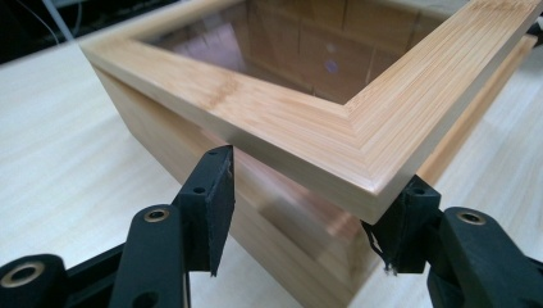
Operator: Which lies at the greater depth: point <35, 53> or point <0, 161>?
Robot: Point <35, 53>, it's more distant.
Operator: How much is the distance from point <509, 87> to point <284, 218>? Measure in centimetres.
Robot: Roughly 30.2 cm in a straight line.
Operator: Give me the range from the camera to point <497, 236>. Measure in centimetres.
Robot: I'd say 6.0 cm.
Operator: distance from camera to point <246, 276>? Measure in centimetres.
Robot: About 17.2 cm from the camera.
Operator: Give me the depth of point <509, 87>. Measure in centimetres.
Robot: About 27.9 cm from the camera.
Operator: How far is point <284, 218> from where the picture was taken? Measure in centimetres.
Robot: Close to 11.3 cm.
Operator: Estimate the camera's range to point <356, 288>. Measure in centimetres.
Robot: Approximately 9.5 cm.
